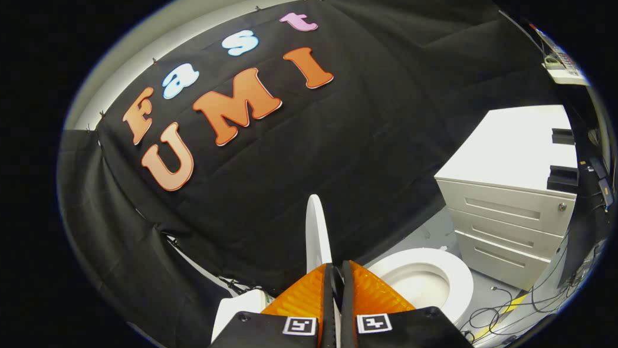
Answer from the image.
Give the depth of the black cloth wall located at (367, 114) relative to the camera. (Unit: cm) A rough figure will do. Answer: 110 cm
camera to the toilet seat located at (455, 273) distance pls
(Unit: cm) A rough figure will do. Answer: 36 cm
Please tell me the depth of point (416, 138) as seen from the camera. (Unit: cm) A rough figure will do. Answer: 116 cm
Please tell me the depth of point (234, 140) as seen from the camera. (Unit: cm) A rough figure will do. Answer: 99 cm
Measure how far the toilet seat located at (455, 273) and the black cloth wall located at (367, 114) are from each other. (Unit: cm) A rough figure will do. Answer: 106 cm
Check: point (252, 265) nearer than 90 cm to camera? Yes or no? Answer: no
